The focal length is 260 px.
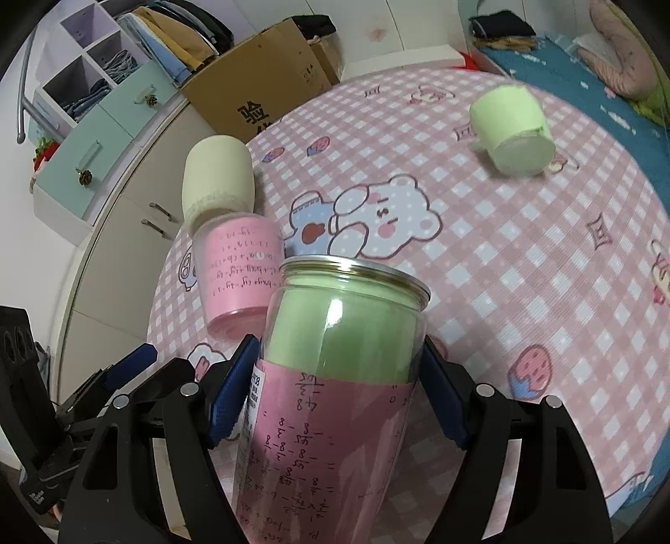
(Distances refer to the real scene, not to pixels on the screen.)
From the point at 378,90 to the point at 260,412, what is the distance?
1.158ft

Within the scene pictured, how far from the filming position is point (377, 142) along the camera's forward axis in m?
0.22

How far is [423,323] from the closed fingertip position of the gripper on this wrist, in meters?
0.05

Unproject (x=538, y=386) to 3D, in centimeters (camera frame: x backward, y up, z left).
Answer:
(-9.4, -6.0, -10.7)

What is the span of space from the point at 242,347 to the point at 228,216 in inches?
3.91

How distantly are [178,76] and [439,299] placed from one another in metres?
1.27

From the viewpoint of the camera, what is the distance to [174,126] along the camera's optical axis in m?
0.73

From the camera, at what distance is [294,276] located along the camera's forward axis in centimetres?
9.0

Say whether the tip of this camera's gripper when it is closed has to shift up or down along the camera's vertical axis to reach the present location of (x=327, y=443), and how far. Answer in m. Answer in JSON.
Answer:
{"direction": "down", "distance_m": 0.018}

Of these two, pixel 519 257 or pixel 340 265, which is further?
pixel 519 257

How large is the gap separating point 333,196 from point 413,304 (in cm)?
14.6

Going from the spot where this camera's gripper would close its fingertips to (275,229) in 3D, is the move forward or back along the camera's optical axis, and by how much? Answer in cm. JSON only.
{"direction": "forward", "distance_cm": 4.3}

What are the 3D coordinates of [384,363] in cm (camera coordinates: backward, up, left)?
(-7.9, -3.0, -1.6)

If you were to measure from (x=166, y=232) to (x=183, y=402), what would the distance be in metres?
0.87

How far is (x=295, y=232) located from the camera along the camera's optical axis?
0.692 feet

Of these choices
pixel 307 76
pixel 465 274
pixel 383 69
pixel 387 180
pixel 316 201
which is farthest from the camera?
pixel 383 69

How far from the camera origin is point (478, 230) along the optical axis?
14.6 cm

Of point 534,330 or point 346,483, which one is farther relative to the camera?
point 534,330

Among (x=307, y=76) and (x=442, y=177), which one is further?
(x=307, y=76)

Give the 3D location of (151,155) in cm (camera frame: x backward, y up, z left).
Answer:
(-65.8, 40.4, 63.3)

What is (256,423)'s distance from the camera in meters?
0.08

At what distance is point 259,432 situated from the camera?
0.247 ft

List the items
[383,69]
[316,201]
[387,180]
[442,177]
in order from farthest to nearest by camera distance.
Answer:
[383,69]
[316,201]
[387,180]
[442,177]

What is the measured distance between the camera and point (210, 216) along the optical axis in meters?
0.19

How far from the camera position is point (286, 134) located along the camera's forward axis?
0.991 ft

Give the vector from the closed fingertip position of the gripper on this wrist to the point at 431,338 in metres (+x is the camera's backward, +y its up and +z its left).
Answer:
(-0.003, 0.000, -0.053)

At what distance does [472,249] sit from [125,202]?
2.882 ft
